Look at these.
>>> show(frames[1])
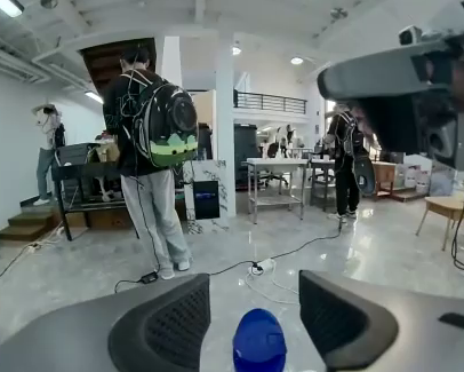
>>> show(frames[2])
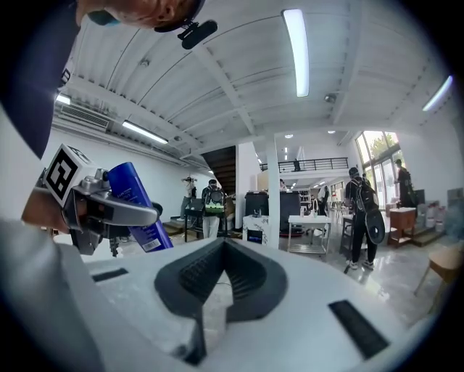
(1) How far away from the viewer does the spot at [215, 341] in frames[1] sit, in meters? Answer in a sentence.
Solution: I'd estimate 0.68 m.
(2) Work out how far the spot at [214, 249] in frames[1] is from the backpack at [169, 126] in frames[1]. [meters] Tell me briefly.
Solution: Looks like 1.16 m.
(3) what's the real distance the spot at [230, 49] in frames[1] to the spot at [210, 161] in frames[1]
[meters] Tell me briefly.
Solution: Estimated: 1.60 m.
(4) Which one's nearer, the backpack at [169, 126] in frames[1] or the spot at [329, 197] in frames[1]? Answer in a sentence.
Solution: The backpack at [169, 126] in frames[1] is nearer.
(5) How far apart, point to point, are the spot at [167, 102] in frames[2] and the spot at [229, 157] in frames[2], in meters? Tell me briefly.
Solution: Close to 2.33 m.
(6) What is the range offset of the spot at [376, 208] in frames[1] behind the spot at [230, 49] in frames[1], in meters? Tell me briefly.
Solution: About 0.33 m further away.
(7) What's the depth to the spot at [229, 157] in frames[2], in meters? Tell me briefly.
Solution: 3.51 m from the camera.
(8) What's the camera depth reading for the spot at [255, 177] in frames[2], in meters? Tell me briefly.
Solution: Estimated at 4.19 m.
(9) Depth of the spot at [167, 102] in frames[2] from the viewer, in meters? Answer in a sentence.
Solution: That's 1.61 m.
